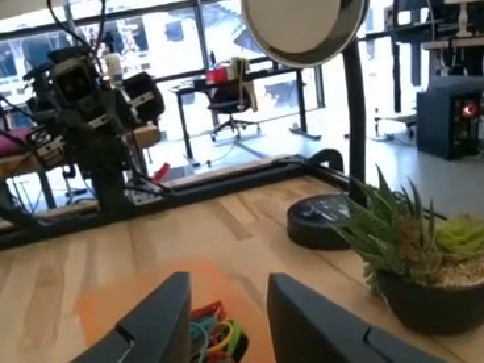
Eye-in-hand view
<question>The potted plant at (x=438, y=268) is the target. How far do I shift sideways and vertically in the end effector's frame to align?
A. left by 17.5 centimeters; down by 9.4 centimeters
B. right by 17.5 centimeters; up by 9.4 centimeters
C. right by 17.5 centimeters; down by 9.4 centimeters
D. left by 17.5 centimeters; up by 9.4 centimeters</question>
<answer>C. right by 17.5 centimeters; down by 9.4 centimeters</answer>
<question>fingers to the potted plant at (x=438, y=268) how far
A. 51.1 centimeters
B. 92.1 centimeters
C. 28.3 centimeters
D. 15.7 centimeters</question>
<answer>C. 28.3 centimeters</answer>
